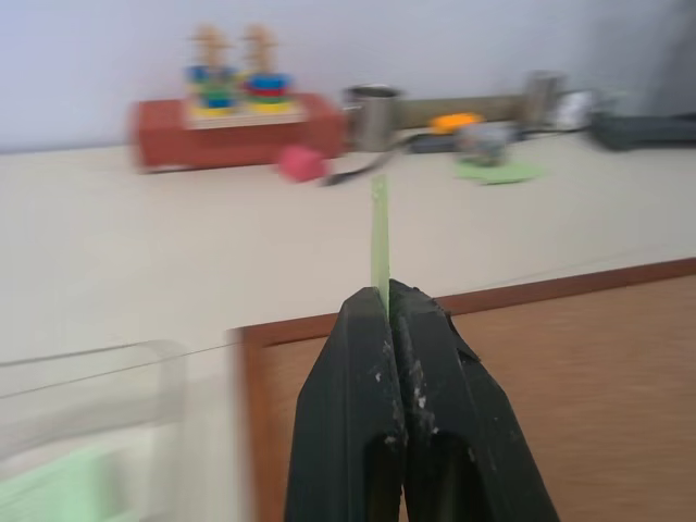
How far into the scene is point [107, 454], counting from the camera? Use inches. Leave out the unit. 8.4
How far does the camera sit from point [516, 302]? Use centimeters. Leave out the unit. 32.9
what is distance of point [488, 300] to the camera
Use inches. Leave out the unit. 13.0
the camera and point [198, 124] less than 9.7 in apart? no
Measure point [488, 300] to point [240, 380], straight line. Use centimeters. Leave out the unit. 19.3
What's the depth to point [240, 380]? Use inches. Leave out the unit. 10.1
